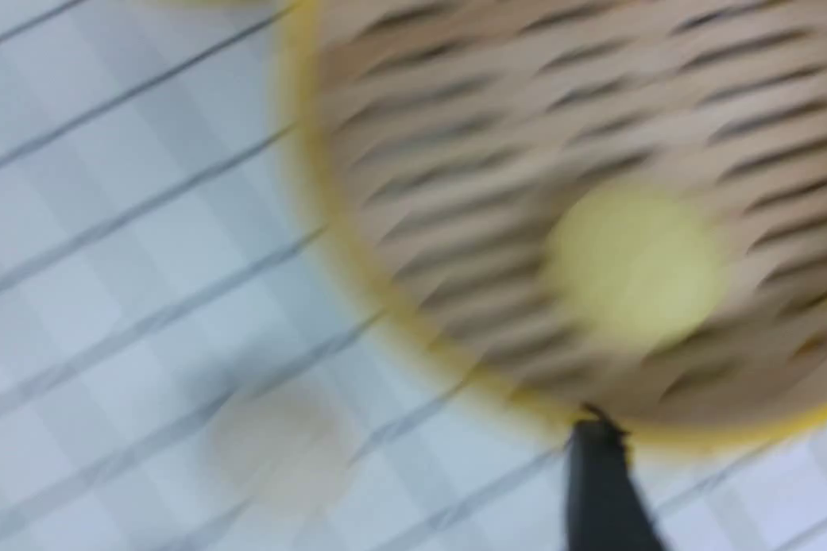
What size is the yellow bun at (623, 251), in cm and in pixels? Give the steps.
Physical size ≈ 5.3 cm
Edge pixels: (576, 204), (698, 326)
Size in the image = √((698 − 576)² + (326 − 204)²) = 173 px
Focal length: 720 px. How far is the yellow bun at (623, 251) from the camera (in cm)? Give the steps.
Distance from the camera = focal length × physical size ÷ size in the image = 720 × 5.3 ÷ 173 = 22.1 cm
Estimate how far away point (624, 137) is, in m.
0.24
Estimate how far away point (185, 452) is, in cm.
25.9
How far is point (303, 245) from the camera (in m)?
0.26
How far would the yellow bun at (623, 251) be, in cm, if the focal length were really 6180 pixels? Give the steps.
Distance from the camera = focal length × physical size ÷ size in the image = 6180 × 5.3 ÷ 173 = 189.3 cm
